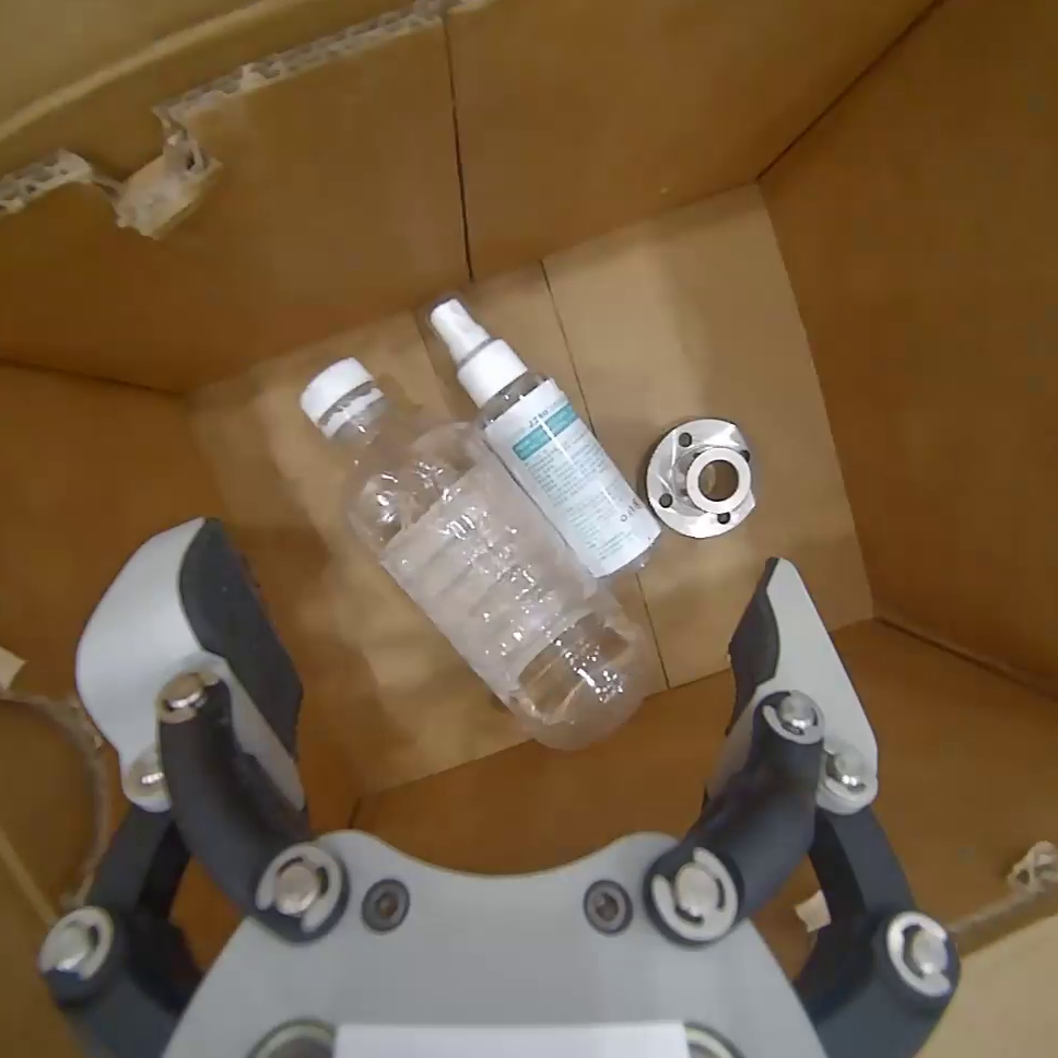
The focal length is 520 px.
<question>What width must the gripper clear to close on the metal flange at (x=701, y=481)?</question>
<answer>49 mm</answer>
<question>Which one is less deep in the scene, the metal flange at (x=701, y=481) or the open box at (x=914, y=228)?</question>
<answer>the open box</answer>
